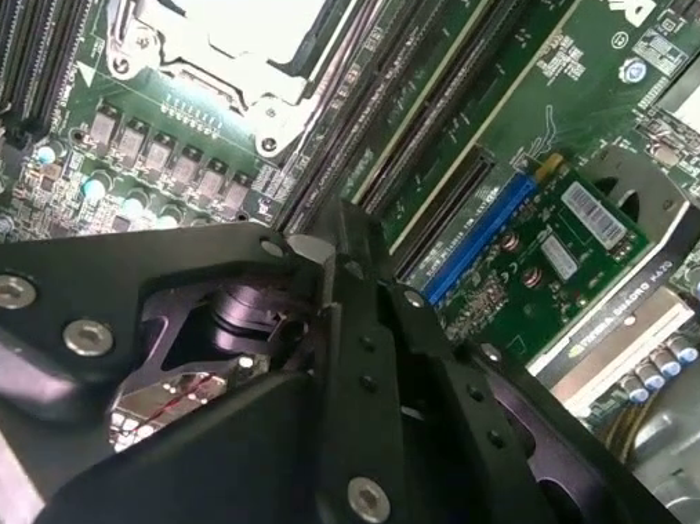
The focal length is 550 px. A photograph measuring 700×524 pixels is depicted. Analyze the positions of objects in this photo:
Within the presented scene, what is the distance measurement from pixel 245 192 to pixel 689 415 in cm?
21.1

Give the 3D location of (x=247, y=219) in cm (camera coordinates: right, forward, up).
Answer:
(-4.0, 21.0, 1.6)

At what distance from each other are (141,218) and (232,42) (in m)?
0.078

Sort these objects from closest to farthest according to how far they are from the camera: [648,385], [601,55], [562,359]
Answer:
[562,359], [601,55], [648,385]

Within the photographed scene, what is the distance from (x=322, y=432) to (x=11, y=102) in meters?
0.174

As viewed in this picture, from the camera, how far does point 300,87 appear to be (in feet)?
0.588

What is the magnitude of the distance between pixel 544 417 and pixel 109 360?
8.4 centimetres

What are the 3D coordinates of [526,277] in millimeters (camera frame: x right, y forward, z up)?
(55, 175, -5)

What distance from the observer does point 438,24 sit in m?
0.175

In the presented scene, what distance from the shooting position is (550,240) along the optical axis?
0.174 m

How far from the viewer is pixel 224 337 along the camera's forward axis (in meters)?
0.111

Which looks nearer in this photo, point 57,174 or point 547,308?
point 547,308

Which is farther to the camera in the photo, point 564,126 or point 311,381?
point 564,126

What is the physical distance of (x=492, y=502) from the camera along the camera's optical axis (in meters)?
0.075

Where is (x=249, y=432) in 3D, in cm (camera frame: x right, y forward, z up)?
(-1.4, 7.4, -2.3)

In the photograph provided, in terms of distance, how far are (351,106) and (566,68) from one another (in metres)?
0.072

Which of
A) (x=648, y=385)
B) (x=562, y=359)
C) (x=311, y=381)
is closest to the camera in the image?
(x=311, y=381)

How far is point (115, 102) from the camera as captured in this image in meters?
0.185

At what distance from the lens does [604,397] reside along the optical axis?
26.3 centimetres

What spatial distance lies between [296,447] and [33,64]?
0.170 meters

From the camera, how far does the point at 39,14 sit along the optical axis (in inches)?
6.60

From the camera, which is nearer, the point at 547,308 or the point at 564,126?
the point at 547,308

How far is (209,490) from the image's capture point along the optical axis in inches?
2.48
